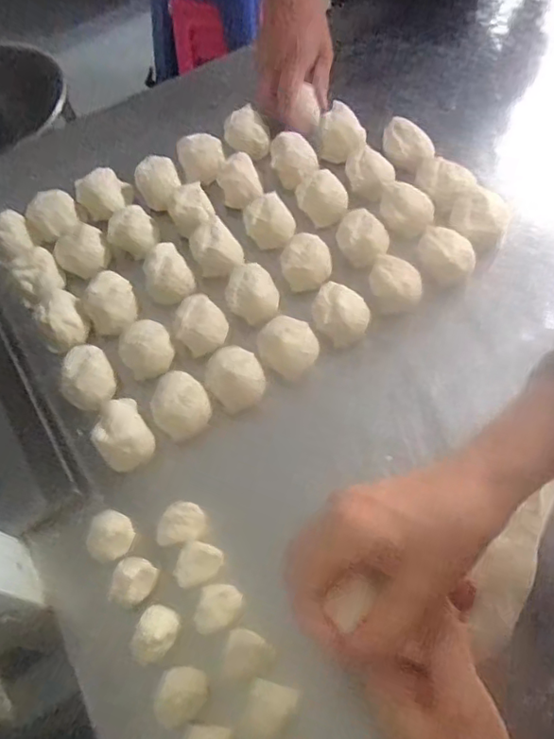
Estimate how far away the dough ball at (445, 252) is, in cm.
53.7
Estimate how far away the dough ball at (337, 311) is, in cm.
51.9
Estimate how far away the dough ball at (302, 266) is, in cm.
54.8
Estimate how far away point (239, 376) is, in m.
0.480
